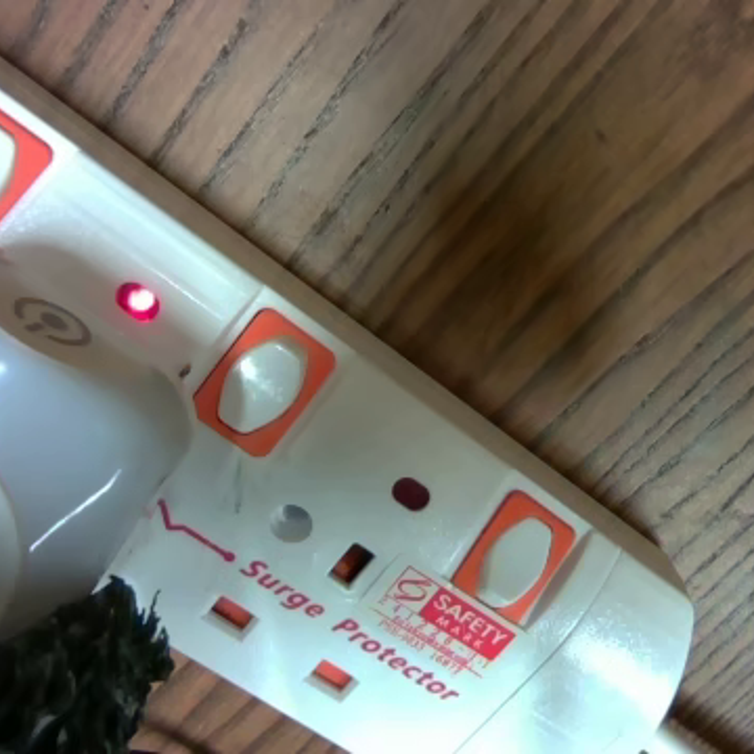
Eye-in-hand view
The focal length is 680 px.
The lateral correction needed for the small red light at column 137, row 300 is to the left.
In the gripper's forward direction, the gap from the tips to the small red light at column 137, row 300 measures 33 millimetres.
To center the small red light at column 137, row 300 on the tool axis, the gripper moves 55 millimetres left and 36 millimetres up.
